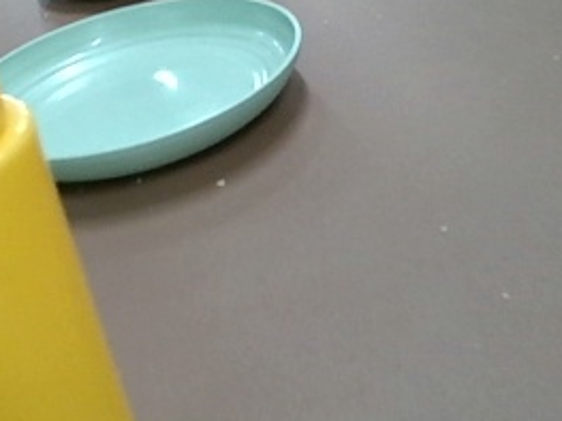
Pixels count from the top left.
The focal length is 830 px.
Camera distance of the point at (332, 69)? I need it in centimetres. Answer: 46.2 cm from the camera.
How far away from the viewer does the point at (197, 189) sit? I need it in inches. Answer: Approximately 15.0 in.
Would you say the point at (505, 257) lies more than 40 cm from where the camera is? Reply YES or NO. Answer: NO.
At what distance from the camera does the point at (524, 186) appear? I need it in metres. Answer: Depth: 0.342 m.
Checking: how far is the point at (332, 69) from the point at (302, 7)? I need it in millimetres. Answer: I get 107 mm.
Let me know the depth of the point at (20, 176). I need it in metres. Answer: It's 0.143 m away.
